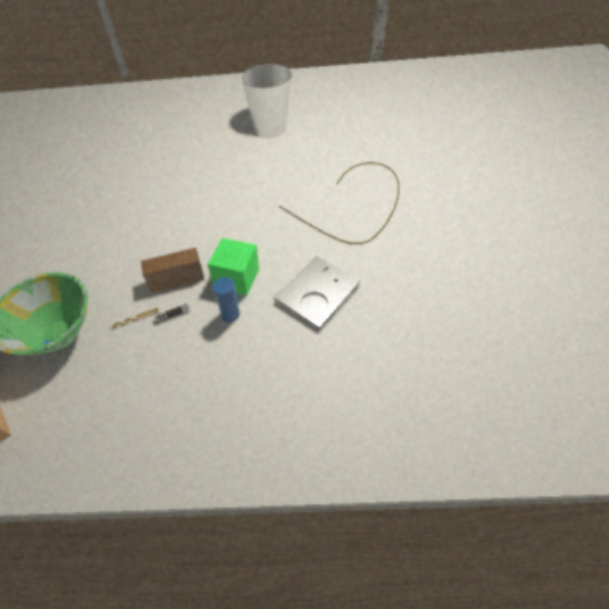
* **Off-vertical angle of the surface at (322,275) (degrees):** 89
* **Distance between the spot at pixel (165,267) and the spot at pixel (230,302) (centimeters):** 10.7
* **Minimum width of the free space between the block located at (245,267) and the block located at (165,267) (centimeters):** 1.7
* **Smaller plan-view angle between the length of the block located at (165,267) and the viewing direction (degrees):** 71
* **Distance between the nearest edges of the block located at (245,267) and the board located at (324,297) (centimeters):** 3.7
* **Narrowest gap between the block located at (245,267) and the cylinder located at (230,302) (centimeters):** 2.1
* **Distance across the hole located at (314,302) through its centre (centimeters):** 3.6
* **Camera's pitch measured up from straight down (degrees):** 36
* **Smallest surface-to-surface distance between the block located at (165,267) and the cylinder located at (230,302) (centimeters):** 5.8
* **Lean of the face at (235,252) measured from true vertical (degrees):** 90
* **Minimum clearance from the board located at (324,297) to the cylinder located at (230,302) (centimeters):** 4.6
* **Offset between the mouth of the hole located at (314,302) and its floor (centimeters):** 0.6
